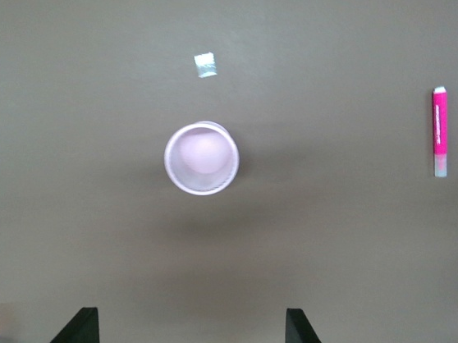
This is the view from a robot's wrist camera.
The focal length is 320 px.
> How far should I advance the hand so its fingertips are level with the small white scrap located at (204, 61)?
12.0in
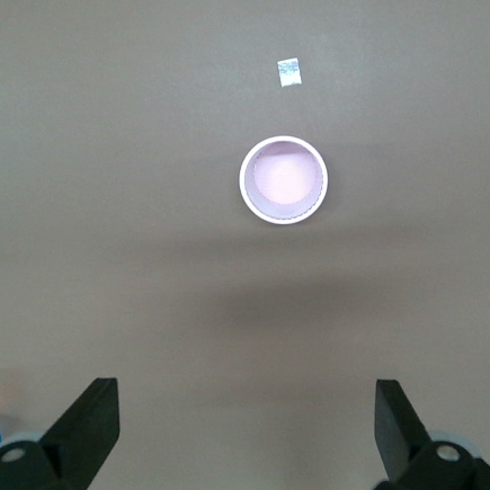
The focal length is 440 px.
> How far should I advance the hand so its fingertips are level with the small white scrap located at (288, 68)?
14.5in
